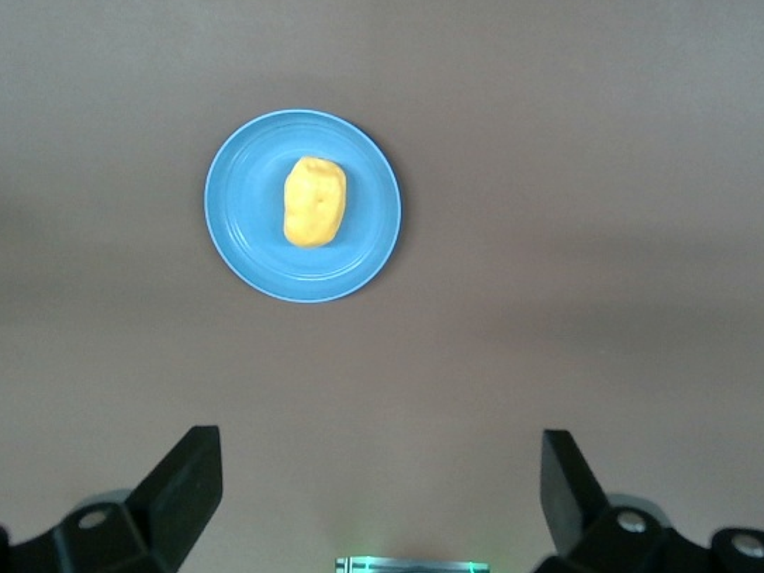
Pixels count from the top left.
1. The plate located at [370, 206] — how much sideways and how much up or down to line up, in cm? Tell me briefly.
4.0 cm to the left and 5.1 cm up.
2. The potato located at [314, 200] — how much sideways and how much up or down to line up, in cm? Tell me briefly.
8.9 cm to the left and 5.8 cm up.
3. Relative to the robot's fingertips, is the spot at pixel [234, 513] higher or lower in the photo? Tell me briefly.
The spot at pixel [234, 513] is lower in the photo.
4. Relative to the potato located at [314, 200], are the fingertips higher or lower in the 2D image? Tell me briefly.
In the 2D image, the fingertips appear lower than the potato located at [314, 200].
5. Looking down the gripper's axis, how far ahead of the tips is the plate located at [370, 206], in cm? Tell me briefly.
Approx. 41.4 cm.
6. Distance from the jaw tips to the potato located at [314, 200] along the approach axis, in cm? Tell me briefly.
About 36.7 cm along the axis.
